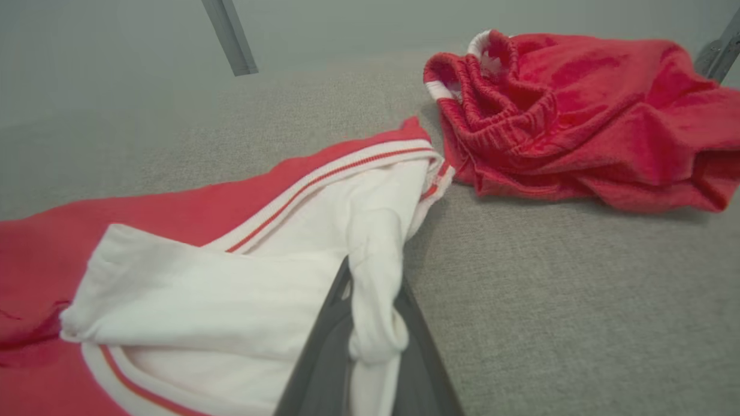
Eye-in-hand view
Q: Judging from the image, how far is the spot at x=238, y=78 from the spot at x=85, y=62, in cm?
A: 57.5 cm
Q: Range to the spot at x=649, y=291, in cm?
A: 11.8 cm
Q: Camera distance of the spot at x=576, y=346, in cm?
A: 10.8 cm
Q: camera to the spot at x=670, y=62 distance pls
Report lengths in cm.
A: 16.9 cm
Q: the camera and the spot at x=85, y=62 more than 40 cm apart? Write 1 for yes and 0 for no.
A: 1
